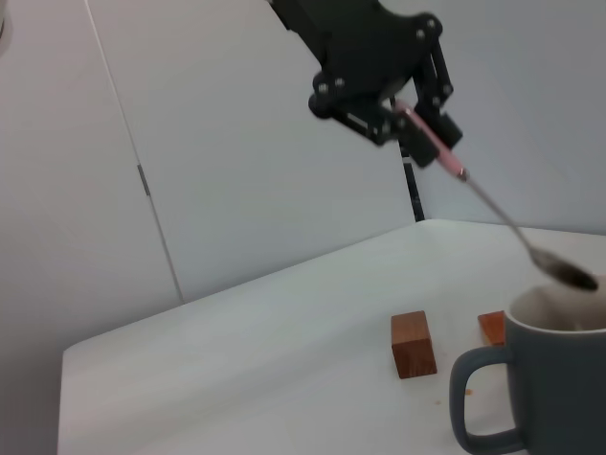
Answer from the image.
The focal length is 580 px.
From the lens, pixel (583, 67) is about 61.7 cm away.
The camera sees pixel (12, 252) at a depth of 77.2 cm.
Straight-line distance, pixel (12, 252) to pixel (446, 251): 57.2 cm.
